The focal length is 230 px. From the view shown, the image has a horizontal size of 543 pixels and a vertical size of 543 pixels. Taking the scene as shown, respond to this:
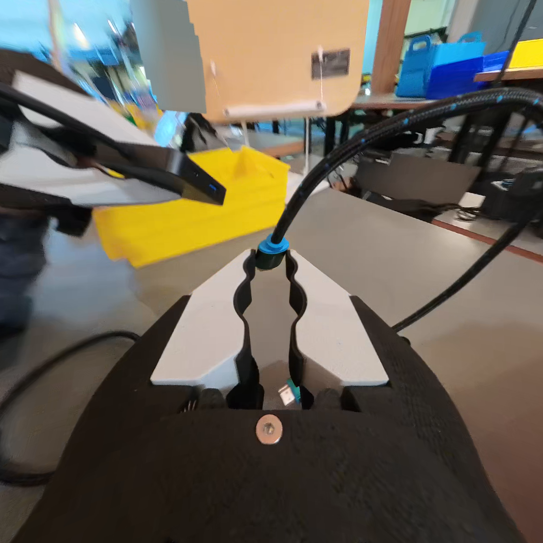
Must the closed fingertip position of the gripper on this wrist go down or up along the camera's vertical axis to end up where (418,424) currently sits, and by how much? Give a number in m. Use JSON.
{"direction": "down", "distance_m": 0.050}

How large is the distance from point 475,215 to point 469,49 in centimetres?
193.8

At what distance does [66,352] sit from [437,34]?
14.968 ft

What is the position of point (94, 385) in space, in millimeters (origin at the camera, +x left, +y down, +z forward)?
(166, 107, 214)

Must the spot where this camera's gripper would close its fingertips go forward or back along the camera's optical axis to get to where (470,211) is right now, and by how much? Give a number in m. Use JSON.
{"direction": "forward", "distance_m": 0.250}

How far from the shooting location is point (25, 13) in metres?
3.383

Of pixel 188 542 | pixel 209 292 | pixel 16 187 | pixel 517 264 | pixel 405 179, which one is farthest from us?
pixel 405 179

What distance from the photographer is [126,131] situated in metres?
0.143

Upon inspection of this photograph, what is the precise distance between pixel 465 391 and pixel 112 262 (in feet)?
1.547

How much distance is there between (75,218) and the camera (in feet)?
0.574

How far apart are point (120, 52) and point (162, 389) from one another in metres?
6.447

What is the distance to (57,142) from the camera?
0.150 meters

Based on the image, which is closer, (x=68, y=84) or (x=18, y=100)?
(x=18, y=100)

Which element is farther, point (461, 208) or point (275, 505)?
point (461, 208)

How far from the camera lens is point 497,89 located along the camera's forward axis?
74 mm

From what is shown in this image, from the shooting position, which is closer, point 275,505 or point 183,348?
point 275,505

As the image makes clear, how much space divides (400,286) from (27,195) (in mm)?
347

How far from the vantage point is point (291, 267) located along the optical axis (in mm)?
121

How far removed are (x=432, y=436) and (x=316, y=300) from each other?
0.052 m

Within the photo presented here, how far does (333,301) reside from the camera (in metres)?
0.092

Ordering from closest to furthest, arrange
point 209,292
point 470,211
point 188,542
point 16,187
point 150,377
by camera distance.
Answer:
point 188,542 < point 150,377 < point 209,292 < point 16,187 < point 470,211

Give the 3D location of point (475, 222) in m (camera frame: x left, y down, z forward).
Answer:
(-0.343, -0.082, 0.383)

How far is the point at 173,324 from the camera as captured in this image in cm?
8.2

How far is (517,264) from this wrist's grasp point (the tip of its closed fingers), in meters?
0.354

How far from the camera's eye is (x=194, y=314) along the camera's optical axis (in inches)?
3.39

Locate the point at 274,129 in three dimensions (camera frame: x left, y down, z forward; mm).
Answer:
(-44, -1948, 3116)

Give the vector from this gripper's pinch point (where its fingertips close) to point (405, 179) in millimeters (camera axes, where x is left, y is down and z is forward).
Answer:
(-299, -191, 352)
